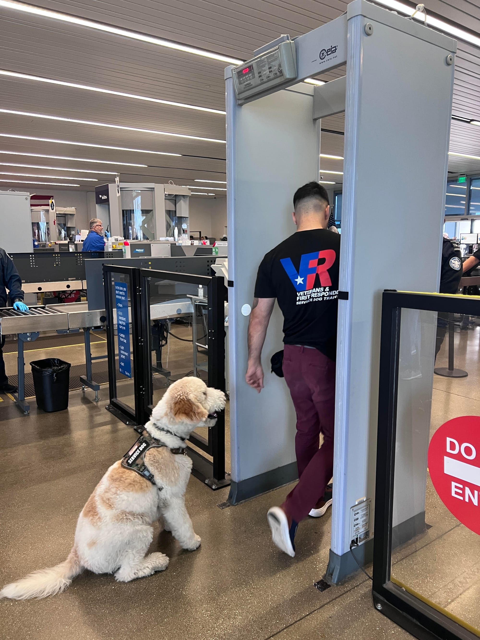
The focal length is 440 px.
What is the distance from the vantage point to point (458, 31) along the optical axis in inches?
203

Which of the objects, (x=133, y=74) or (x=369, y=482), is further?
(x=133, y=74)

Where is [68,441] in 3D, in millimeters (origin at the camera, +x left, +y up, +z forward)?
(1378, -977, 3498)

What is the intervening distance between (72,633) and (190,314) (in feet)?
9.29

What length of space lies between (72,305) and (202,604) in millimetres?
3642

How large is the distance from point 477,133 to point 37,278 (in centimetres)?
996

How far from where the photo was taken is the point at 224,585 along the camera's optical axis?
1.97 m

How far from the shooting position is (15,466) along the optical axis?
3.11 meters

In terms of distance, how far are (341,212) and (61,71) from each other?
6055mm

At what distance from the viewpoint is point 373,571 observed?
1870mm

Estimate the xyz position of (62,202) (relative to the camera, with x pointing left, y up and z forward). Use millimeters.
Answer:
(8178, 5404, 20141)

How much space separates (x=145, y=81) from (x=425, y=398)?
21.0 feet

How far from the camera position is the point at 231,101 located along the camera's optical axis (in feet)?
7.39

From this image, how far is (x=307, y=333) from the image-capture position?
2082 mm

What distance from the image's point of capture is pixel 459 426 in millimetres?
1528

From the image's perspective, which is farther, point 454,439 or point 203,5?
point 203,5

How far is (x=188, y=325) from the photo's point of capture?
6.59 meters

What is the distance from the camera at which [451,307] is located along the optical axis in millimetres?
1433

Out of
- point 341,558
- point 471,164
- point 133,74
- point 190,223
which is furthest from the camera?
point 190,223

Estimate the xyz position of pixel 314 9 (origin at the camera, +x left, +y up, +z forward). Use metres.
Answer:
(-0.78, 3.25, 4.57)

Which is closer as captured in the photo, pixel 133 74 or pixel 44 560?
pixel 44 560

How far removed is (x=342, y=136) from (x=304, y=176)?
8830mm

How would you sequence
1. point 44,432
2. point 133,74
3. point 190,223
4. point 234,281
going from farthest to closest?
point 190,223 → point 133,74 → point 44,432 → point 234,281
